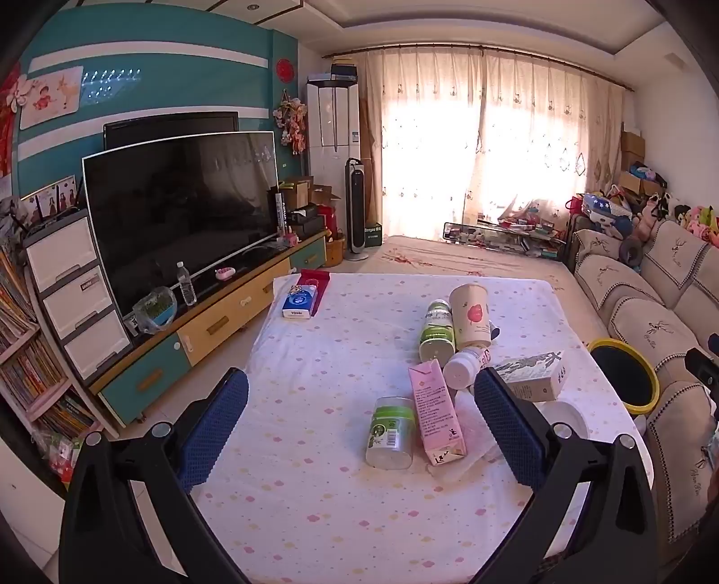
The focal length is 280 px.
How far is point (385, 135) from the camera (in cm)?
261.2
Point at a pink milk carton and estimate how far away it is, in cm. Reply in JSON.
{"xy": [435, 416], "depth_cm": 26.4}
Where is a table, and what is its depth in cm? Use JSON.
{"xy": [315, 494], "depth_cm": 23.2}
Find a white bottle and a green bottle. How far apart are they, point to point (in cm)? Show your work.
White bottle: pixel (463, 367), depth ~ 31.4 cm
Green bottle: pixel (436, 333), depth ~ 37.7 cm
Offset in the image plane ~ 4.0 cm
Depth offset = 37.7 - 31.4 = 6.3 cm
Distance = sqrt(offset in the image plane**2 + depth offset**2) = sqrt(4.0**2 + 6.3**2) = 7.5 cm
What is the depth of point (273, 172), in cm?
195.0
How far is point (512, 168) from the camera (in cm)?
230.1
